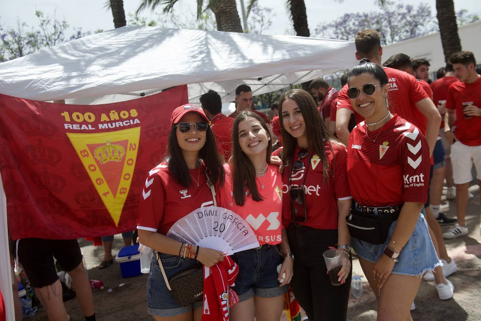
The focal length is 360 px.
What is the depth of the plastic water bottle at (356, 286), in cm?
360.9
